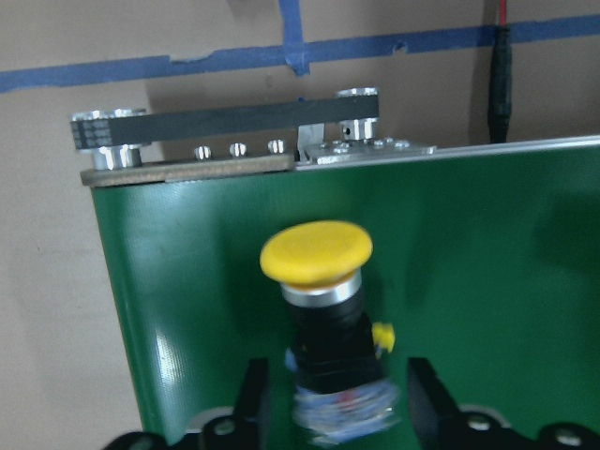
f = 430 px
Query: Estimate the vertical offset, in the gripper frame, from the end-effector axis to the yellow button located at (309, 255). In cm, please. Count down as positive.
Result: -4.7
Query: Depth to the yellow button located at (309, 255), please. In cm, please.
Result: 15.8
